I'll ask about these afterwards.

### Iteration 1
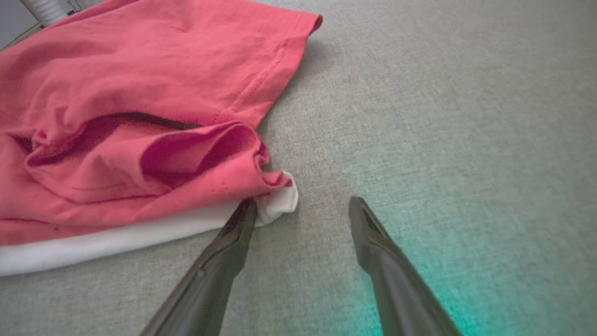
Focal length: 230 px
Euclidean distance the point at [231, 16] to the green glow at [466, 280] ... 241 mm

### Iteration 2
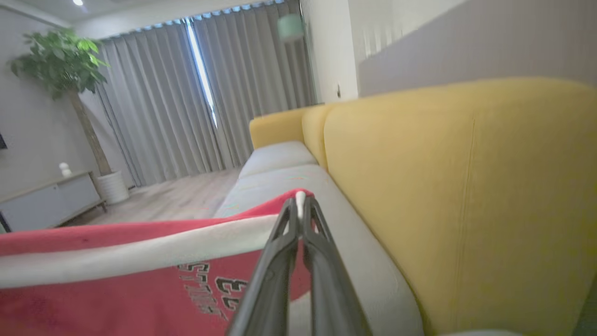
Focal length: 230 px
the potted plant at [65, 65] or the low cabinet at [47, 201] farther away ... The potted plant
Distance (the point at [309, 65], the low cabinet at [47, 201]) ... 3093 mm
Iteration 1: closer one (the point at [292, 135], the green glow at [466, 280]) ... The green glow at [466, 280]

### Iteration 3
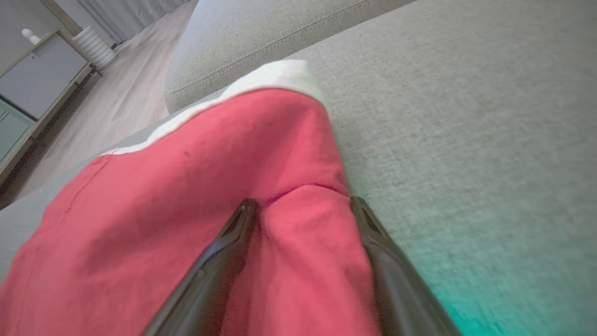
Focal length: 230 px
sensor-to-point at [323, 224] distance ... 81 mm
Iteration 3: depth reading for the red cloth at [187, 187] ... 89 mm
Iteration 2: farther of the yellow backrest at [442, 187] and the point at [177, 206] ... The point at [177, 206]
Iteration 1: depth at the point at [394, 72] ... 147 mm
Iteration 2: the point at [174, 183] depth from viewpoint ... 3170 mm
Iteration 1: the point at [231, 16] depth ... 191 mm
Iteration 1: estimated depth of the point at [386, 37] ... 167 mm
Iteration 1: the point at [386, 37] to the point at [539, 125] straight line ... 111 mm
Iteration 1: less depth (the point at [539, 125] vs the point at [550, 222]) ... The point at [550, 222]
